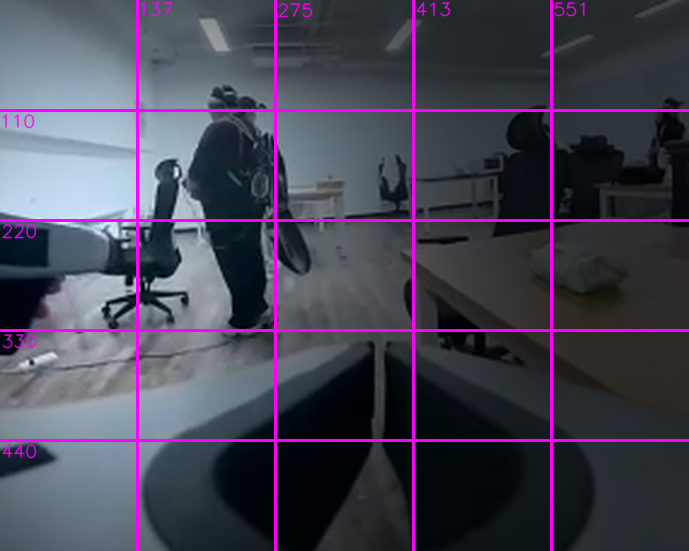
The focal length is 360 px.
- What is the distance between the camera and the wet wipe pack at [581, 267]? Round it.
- 0.5m
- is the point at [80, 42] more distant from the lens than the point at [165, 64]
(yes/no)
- No
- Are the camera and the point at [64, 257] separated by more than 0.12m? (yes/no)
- Yes
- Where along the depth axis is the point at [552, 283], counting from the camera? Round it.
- 0.6m
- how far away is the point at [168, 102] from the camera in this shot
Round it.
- 5.3m
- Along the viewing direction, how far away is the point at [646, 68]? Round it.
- 3.9m
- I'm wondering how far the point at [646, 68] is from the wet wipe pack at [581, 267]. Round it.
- 6.2m
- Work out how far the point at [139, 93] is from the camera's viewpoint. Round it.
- 4.8m
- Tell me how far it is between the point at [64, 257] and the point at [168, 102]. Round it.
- 6.5m
